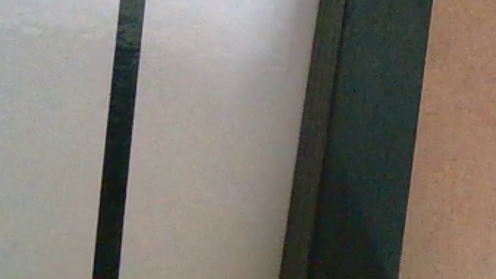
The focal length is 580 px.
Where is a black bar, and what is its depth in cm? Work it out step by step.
Location: (339, 267)
Edges: (303, 113), (414, 127)
Apparent span = √((414 - 303)² + (127 - 113)²) = 112 px
True span ≈ 1.9 cm
Depth = focal length × true span / apparent span = 580 × 1.9 / 112 = 9.8 cm
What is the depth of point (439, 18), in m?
0.110
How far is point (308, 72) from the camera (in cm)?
10.4
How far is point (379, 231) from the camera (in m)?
0.093
